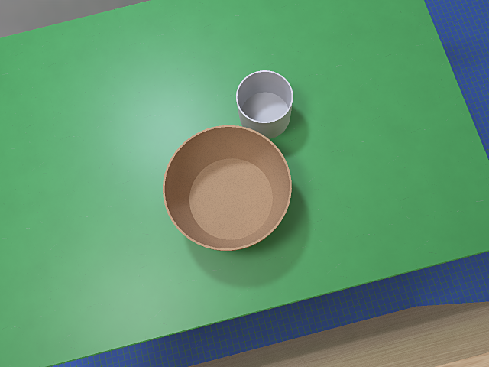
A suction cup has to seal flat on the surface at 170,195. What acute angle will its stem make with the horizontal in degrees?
10°
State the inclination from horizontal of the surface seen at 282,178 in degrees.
74°
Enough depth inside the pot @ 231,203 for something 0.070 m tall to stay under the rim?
yep
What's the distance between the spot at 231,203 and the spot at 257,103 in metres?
0.230 m
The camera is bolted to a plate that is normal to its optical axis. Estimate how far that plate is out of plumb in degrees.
75°
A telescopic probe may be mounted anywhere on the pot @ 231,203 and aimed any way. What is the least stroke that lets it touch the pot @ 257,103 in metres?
0.021 m
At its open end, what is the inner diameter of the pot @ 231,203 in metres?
0.236 m
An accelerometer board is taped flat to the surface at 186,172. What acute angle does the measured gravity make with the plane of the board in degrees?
22°
